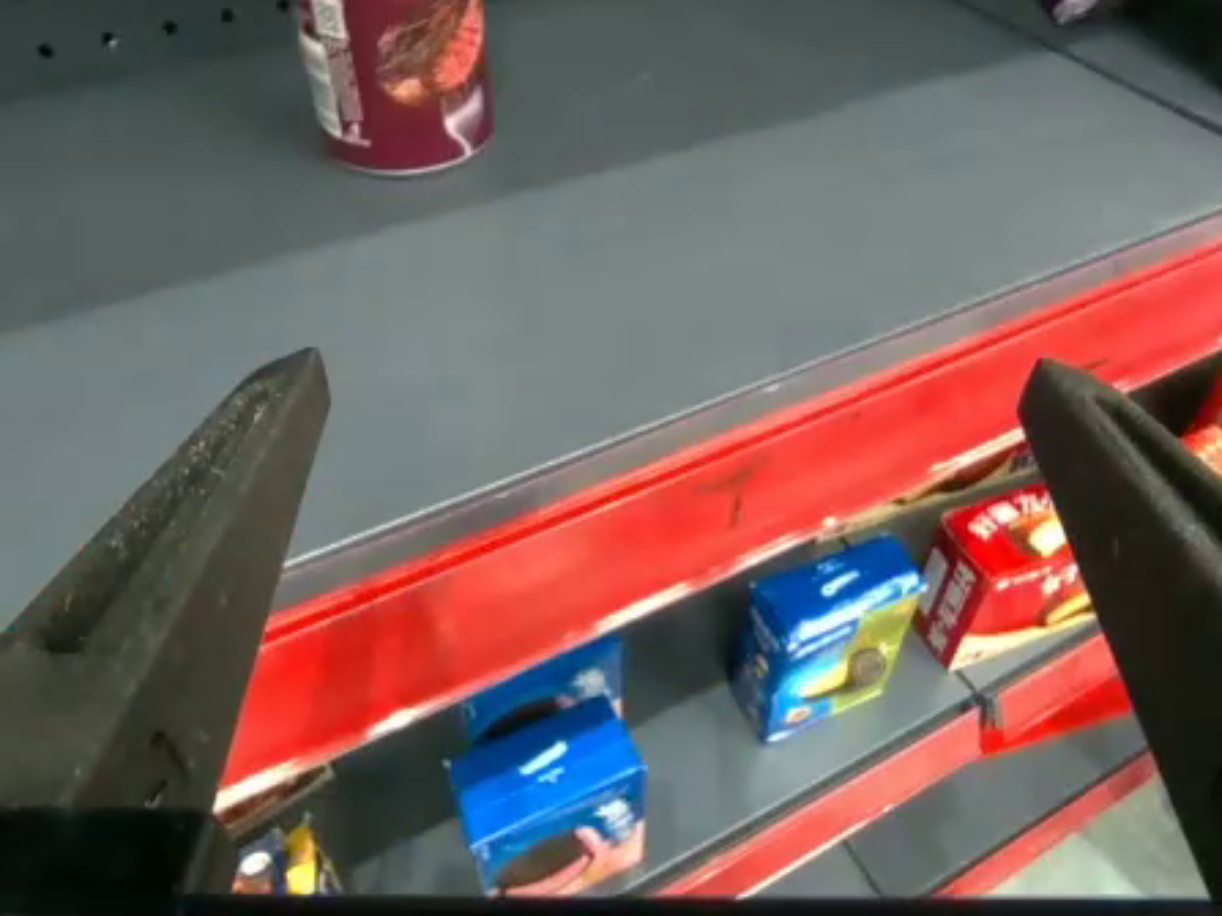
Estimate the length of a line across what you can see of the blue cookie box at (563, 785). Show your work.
Actual span: about 8.7 cm
Edge pixels: (463, 822), (637, 758)
Span in the image = sqrt((637 - 463)^2 + (822 - 758)^2) = 185 px
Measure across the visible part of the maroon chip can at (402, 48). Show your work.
Actual span: about 5.7 cm
Edge pixels: (304, 56), (481, 43)
Span in the image = sqrt((481 - 304)^2 + (56 - 43)^2) = 177 px
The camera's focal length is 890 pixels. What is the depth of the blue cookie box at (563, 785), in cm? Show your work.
Distance = focal length * actual span / span in the image = 890 * 8.7 / 185 = 41.9 cm
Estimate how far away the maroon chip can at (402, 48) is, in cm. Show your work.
Distance = focal length * actual span / span in the image = 890 * 5.7 / 177 = 28.7 cm
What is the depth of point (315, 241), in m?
0.278
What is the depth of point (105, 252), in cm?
27.7
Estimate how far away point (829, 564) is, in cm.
53.9
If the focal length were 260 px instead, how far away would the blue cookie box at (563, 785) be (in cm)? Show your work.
Distance = focal length * actual span / span in the image = 260 * 8.7 / 185 = 12.2 cm
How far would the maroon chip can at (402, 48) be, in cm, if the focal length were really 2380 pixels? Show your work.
Distance = focal length * actual span / span in the image = 2380 * 5.7 / 177 = 76.6 cm
